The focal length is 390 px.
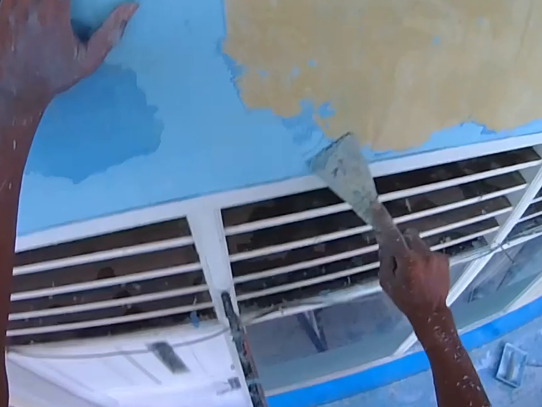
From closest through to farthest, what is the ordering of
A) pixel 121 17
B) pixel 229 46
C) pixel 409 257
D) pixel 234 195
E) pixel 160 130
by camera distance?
pixel 121 17
pixel 229 46
pixel 160 130
pixel 409 257
pixel 234 195

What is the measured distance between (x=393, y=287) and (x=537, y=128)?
1.513 ft

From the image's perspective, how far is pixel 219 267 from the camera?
665mm

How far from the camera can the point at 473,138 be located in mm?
565

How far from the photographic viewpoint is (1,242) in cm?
24.2

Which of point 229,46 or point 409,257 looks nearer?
point 229,46

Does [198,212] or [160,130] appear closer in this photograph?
[160,130]

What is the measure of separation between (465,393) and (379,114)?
1.204 feet

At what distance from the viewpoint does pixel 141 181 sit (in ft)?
1.489

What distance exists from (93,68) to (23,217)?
267 millimetres

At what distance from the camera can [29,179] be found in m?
0.402

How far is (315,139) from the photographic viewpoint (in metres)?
0.474

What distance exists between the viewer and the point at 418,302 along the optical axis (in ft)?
1.486

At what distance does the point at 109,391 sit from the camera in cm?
162.6

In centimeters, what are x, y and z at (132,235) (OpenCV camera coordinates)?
(-21.8, 5.0, 58.0)

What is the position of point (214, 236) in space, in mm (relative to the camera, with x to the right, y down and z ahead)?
(-88, 52, 596)

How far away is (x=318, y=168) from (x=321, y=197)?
0.457ft

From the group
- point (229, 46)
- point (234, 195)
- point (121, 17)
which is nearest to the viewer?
point (121, 17)

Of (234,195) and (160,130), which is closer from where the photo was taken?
(160,130)

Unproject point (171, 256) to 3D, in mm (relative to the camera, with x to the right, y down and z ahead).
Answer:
(-177, 96, 668)

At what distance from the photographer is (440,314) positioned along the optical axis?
45.4 centimetres

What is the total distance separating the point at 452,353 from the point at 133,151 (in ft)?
1.506

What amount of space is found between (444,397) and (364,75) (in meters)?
0.405
